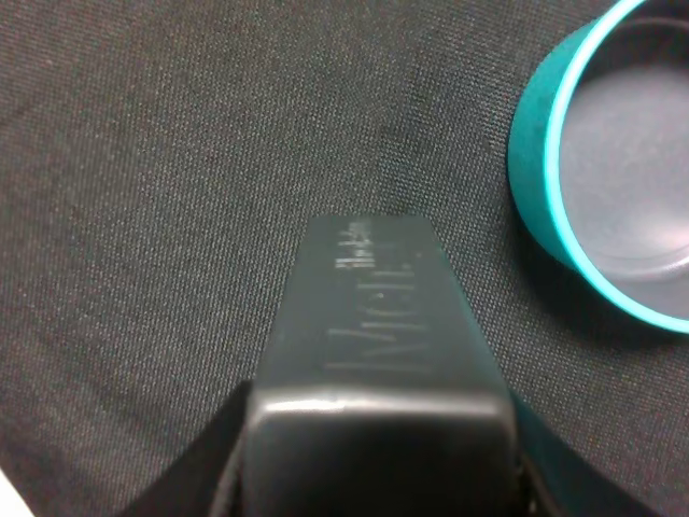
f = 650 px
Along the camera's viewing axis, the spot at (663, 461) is 27.7 cm out.
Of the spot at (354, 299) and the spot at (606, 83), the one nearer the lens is the spot at (354, 299).
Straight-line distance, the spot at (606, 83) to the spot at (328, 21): 10.6 cm.
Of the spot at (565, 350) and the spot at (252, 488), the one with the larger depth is the spot at (565, 350).
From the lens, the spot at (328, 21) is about 24.4 cm away.
